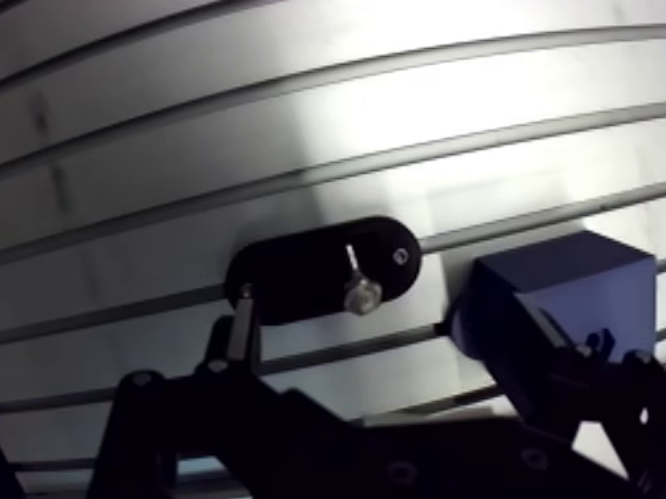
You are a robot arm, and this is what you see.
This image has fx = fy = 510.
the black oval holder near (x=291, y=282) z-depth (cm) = 26.1
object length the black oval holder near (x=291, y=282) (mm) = 104
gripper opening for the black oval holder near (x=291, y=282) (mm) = 45
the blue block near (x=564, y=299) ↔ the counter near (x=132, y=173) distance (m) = 0.224
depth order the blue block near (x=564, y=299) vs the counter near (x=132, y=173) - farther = counter
